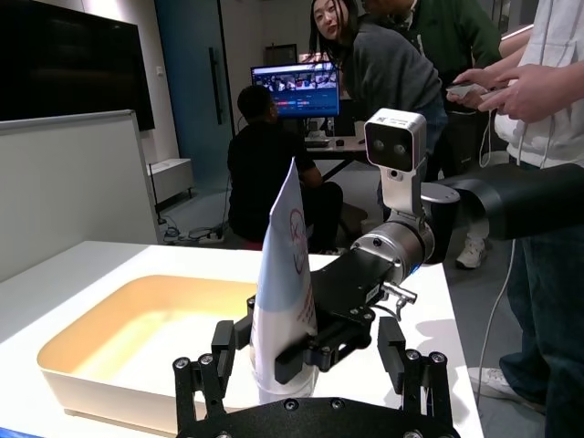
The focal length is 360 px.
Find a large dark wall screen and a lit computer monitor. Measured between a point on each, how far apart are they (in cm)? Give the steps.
Large dark wall screen: pixel (64, 59), depth ≈ 253.6 cm
Lit computer monitor: pixel (294, 89), depth ≈ 233.1 cm
Difference in the image plane ≈ 166.7 cm
Depth difference = 253.6 - 233.1 = 20.5 cm
Total distance = √(difference in the image plane² + depth difference²) = √(166.7² + 20.5²) = 168.0 cm
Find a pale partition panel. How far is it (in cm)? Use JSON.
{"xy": [74, 182], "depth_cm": 98.3}
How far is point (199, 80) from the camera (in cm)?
368.2
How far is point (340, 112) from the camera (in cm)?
250.4
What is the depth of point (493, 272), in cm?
181.6
